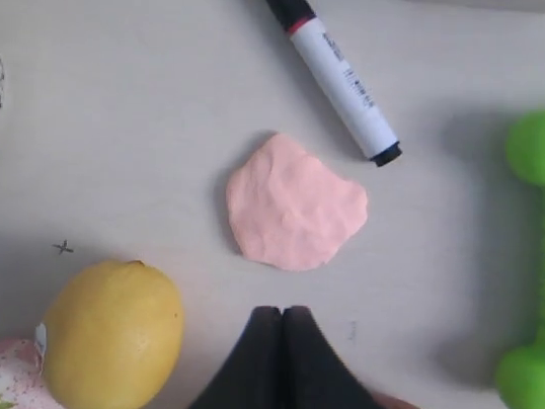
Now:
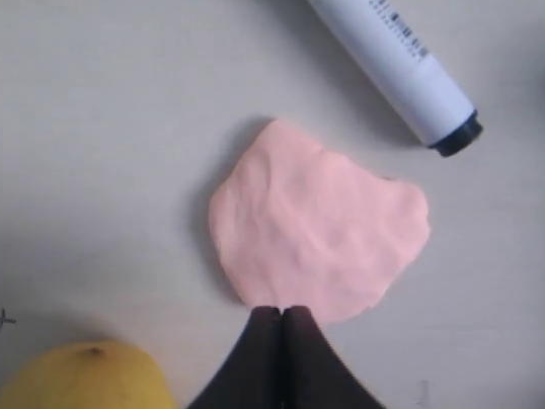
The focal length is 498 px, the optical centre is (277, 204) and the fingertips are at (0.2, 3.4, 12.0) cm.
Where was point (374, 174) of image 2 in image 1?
[335, 174]
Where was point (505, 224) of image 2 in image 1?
[414, 217]
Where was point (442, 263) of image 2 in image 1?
[373, 238]
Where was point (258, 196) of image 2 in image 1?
[262, 178]
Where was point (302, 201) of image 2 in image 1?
[289, 185]
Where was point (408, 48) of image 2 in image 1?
[362, 100]
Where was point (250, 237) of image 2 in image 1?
[253, 204]
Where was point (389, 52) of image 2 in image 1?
[351, 101]
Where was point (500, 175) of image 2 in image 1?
[413, 185]
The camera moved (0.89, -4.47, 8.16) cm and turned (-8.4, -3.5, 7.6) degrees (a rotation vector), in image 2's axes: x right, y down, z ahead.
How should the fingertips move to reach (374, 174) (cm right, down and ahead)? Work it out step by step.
Same point in image 1: (335, 174)
Lens distortion: small
With the camera's turn undone = (335, 174) rotated by (8.4, 3.5, -7.6) degrees = (358, 89)
Shift in y = 89 - 174 = -85 px
Pixels from centre = 89 - 204 = -115 px
Depth = (focal length * move down - pixels from centre * move ahead) / shift = (498 * (-4.47) - (-115) * 8.16) / (-85) = (-2226.06 - (-938.4)) / (-85) = -1287.66 / (-85) = 15.1 cm
Right of the camera = (x - centre x) * depth / focal length = (374 - 277) * 15.1 / 498 = 2.9 cm
Down from the camera = (y - centre y) * depth / focal length = (174 - 204) * 15.1 / 498 = -0.9 cm
From the fingertips = (right, down, depth) - fingertips = (2.9, -0.9, 15.1) - (0.2, 3.4, 12.0) = (2.7, -4.3, 3.1) cm
Between the fingers? no
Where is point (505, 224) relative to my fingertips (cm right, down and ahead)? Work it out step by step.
Same point in image 1: (414, 217)
Lens distortion: small
With the camera's turn undone = (414, 217) rotated by (8.4, 3.5, -7.6) degrees = (444, 123)
Shift in y = 123 - 224 = -101 px
Pixels from centre = 123 - 204 = -81 px
Depth = (focal length * move down - pixels from centre * move ahead) / shift = (498 * (-4.47) - (-81) * 8.16) / (-101) = (-2226.06 - (-660.96)) / (-101) = -1565.1 / (-101) = 15.5 cm
Right of the camera = (x - centre x) * depth / focal length = (505 - 277) * 15.5 / 498 = 7.1 cm
Down from the camera = (y - centre y) * depth / focal length = (224 - 204) * 15.5 / 498 = 0.6 cm
From the fingertips = (right, down, depth) - fingertips = (7.1, 0.6, 15.5) - (0.2, 3.4, 12.0) = (6.9, -2.8, 3.5) cm
Between the fingers? no
